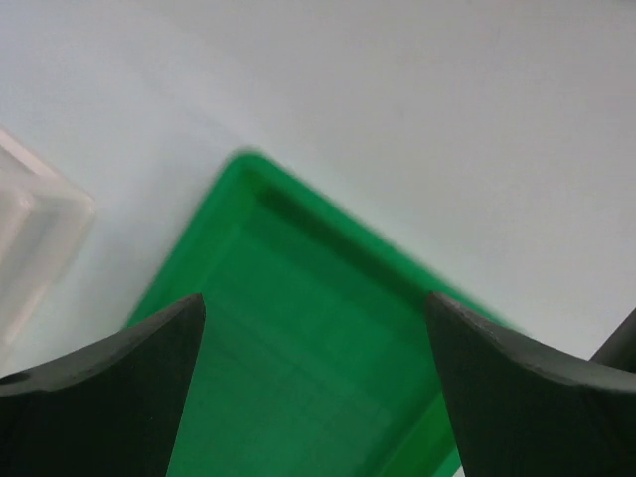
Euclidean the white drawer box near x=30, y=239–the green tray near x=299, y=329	22 centimetres.
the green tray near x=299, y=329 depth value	33 centimetres.
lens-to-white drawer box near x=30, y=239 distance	30 centimetres.
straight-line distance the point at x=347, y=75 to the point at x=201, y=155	14 centimetres.
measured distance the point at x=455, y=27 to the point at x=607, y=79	12 centimetres.
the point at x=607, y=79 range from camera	29 centimetres.
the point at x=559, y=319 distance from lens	31 centimetres.
